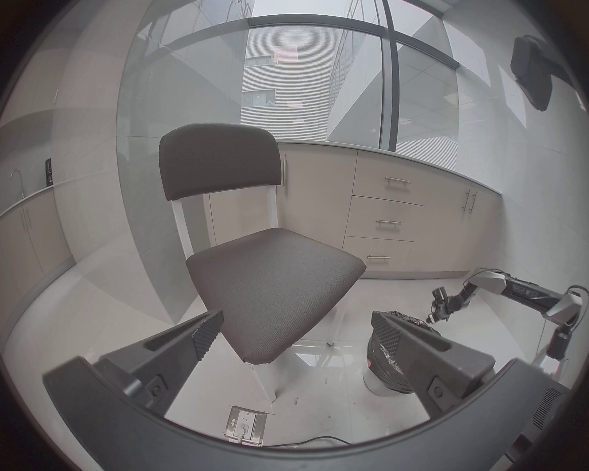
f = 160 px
> Has point (263, 337) got more than 110 mm of space between it and the camera? (yes/no)
Yes
> At what distance from the camera does point (229, 278) appear? Use mm.
318 mm
> Point (430, 152) or point (436, 204): which one is farther away from the camera?
Point (430, 152)
> Relative to point (281, 230), how far back does point (351, 193) sit? Use mm.
157 mm
> How far from the camera would you say point (362, 356) is? Use mm.
542 mm
